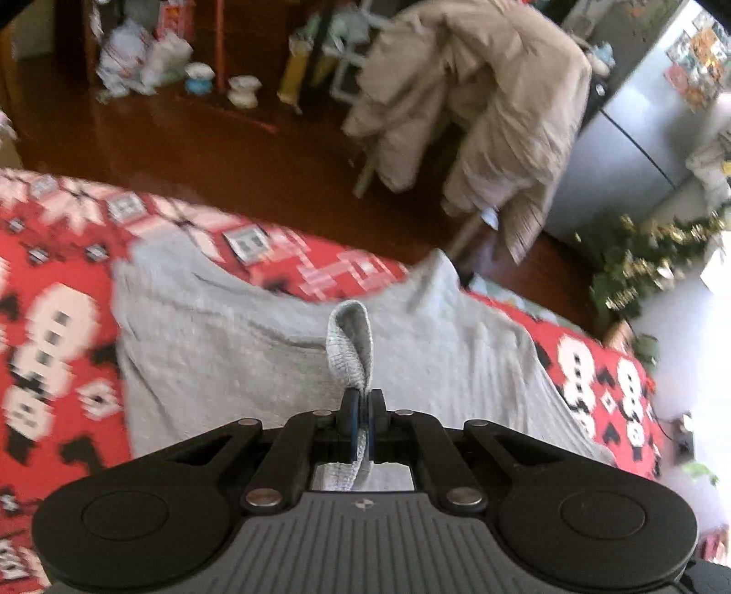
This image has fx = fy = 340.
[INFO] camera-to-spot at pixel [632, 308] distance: 103.2 cm.
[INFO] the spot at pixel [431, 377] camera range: 25.5 cm.
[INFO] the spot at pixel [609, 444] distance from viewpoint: 29.6 cm.
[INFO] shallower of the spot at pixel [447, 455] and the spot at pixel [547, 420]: The spot at pixel [447, 455].
